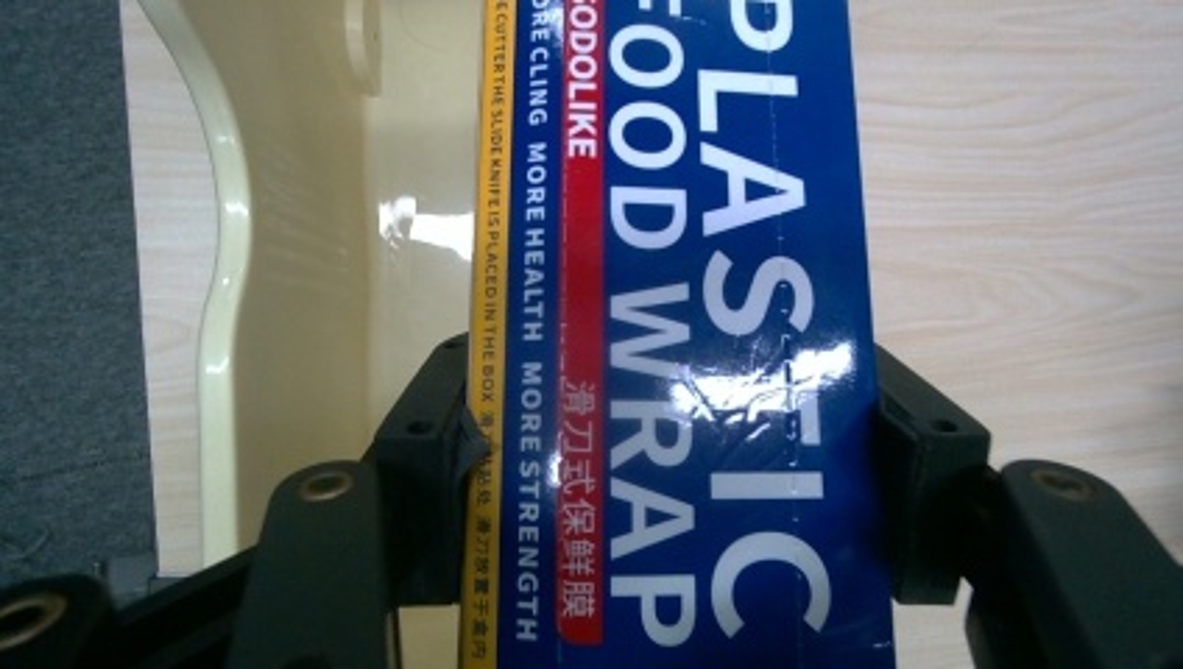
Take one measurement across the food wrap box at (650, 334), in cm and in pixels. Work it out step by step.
Physical size ≈ 5.5 cm
Endpoints: (472, 334), (871, 334)
Size in pixels = 871 − 472 = 399 px
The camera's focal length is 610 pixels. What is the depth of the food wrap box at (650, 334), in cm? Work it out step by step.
Depth = focal length × physical size ÷ size in pixels = 610 × 5.5 ÷ 399 = 8.4 cm
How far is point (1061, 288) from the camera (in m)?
0.398
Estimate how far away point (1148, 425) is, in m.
0.411
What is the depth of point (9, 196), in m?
0.926
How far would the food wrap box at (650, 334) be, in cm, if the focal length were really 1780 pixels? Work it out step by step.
Depth = focal length × physical size ÷ size in pixels = 1780 × 5.5 ÷ 399 = 24.5 cm
